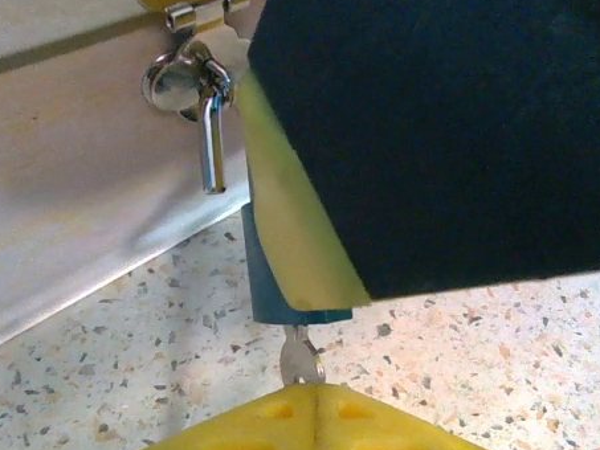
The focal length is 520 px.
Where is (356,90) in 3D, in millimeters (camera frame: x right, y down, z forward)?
(6, -14, 53)

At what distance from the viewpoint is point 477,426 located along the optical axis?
0.383 ft

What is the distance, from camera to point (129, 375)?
0.118 metres

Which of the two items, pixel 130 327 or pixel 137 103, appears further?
pixel 130 327

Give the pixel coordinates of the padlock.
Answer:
(272, 287)

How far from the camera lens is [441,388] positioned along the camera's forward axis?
0.122m

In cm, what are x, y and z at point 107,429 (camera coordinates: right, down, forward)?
(-4.1, 4.4, 11.0)

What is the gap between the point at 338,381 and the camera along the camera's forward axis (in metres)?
0.120

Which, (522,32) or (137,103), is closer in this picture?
(522,32)

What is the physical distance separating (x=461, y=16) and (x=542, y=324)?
0.113m

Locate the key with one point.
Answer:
(305, 360)

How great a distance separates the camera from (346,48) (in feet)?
0.175

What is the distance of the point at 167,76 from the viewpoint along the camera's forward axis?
0.294 feet

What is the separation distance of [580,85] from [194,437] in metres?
0.064

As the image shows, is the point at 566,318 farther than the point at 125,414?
Yes

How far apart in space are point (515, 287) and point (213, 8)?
0.349ft

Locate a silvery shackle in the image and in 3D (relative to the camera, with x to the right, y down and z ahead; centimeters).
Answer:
(212, 147), at (-1.6, -1.4, 9.5)

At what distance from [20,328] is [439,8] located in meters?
0.118

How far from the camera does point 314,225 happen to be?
61 millimetres

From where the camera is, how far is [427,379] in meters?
0.123
